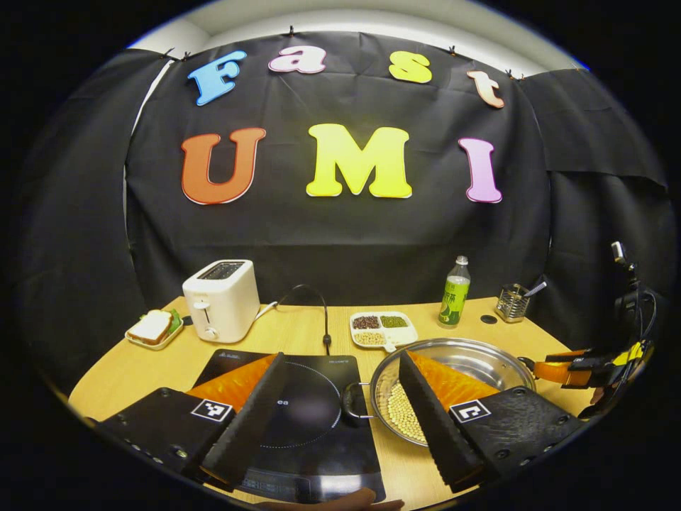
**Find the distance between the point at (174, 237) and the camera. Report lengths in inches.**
About 26.1 in

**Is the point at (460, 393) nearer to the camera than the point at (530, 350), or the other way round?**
The point at (460, 393)

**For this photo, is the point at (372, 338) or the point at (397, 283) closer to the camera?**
The point at (372, 338)

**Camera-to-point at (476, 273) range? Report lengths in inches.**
About 29.7 in

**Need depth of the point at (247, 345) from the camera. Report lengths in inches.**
About 17.8 in

